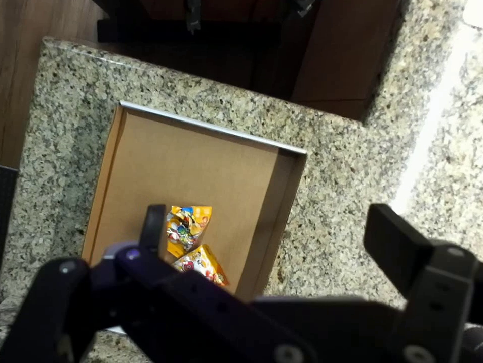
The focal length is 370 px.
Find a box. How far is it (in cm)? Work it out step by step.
Position in the image: (180, 162)
Endpoints: (97, 180), (283, 229)
Apparent size = sqrt((283 - 97)**2 + (229 - 180)**2) = 192 px
Actual size ~ 33.4 cm
Distance = focal length * actual size / apparent size = 370 * 33.4 / 192 = 64.4 cm
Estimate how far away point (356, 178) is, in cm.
63.9
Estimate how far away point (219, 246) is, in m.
0.68
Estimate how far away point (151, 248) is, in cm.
12.3
